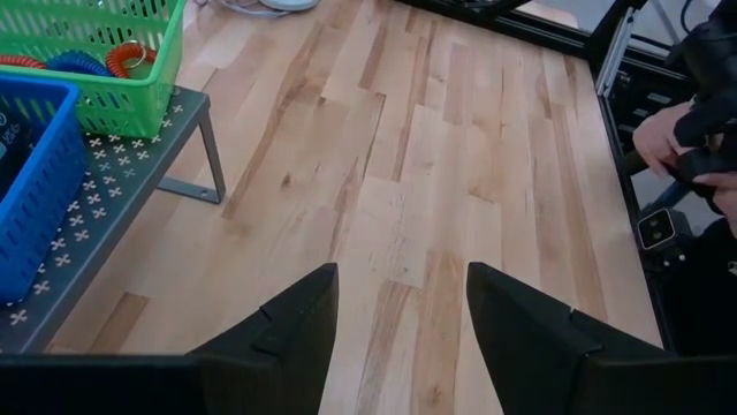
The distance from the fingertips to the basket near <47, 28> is 323 millimeters.
